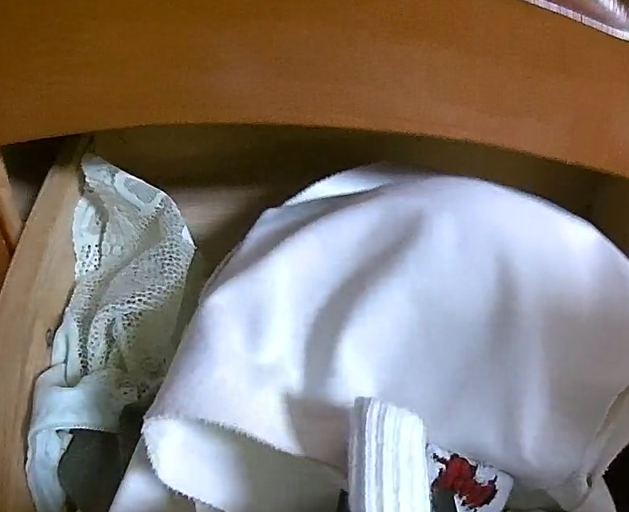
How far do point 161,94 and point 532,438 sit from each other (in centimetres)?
15.4

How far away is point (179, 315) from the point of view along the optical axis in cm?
18.3

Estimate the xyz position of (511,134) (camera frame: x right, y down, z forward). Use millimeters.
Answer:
(74, -51, 179)

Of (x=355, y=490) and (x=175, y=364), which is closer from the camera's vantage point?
(x=355, y=490)

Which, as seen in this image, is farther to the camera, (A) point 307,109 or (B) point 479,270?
(A) point 307,109

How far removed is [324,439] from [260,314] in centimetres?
4.1

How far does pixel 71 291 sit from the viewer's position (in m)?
0.199

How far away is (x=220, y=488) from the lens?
10.4 cm

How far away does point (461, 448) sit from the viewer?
11.4 cm

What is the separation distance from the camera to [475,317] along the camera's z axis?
131 mm

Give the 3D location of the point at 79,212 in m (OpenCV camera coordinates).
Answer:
(-0.109, -0.025, 0.210)

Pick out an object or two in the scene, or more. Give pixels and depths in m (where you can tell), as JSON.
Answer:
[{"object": "large white cloth", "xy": [432, 309], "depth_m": 0.133}, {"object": "pale green lace garment", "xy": [113, 309]}]

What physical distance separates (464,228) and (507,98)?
0.201ft

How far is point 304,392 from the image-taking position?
0.123 meters

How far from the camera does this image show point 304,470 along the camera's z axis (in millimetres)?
105

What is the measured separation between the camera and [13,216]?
0.175 m

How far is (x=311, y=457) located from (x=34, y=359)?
11.2 centimetres

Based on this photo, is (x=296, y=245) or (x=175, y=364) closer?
(x=175, y=364)
